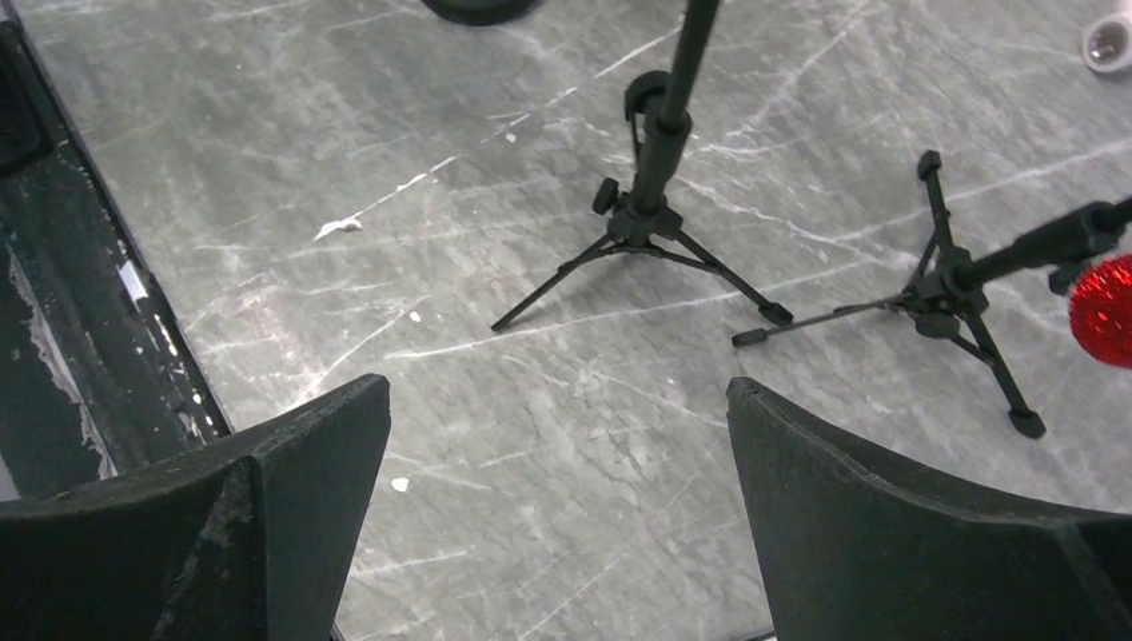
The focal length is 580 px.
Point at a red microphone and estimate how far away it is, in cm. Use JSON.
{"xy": [1101, 294], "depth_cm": 18.7}
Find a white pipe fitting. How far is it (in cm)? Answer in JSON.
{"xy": [1105, 46], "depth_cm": 41.9}
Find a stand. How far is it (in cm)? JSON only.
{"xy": [638, 214], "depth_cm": 32.2}
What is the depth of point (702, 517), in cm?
35.7
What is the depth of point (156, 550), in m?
0.069
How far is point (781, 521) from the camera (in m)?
0.108
